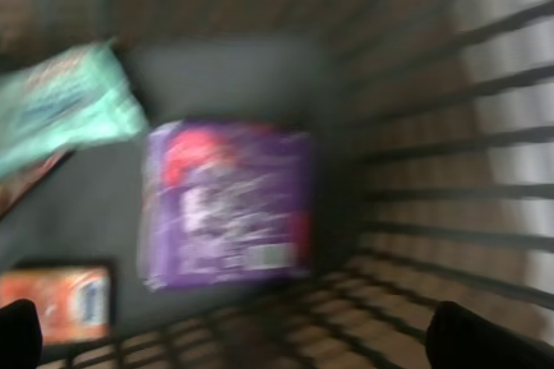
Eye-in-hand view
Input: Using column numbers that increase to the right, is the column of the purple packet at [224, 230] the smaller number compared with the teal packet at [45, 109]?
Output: No.
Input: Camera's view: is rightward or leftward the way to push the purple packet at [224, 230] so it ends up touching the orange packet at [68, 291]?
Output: Leftward.
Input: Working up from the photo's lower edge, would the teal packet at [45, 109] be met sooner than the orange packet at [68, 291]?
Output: No.
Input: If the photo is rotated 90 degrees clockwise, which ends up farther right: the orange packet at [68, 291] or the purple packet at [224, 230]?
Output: The purple packet.
